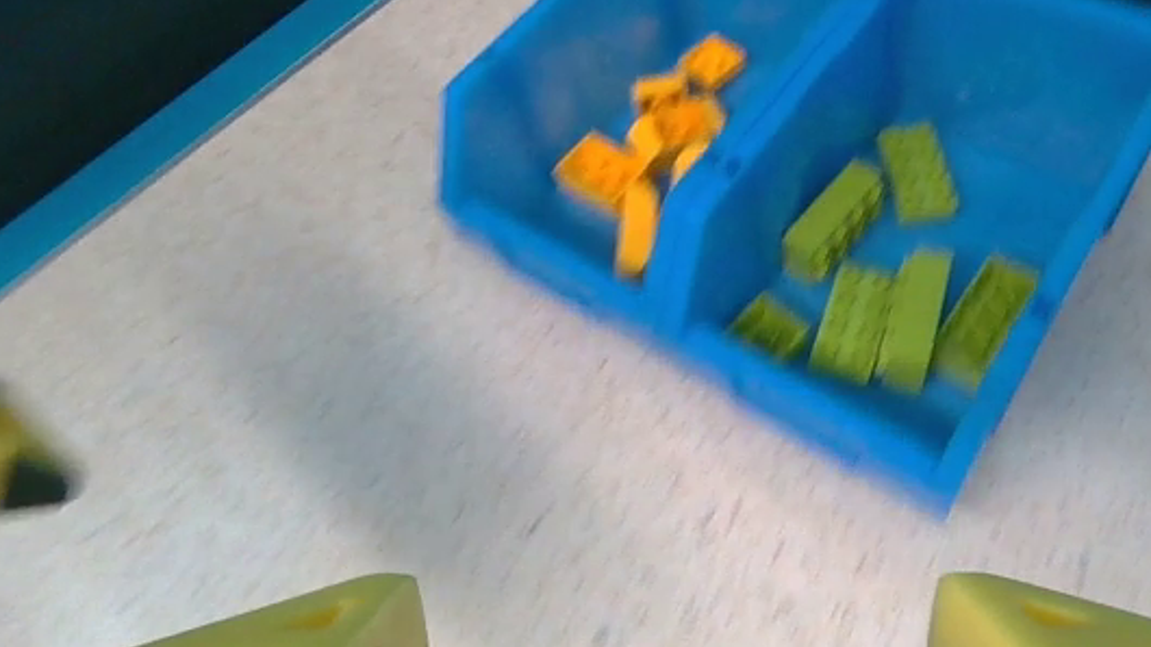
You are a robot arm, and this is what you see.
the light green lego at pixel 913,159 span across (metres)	0.033
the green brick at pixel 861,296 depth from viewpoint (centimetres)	44.5
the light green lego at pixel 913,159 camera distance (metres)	0.489
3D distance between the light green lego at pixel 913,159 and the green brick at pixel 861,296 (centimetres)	9.9
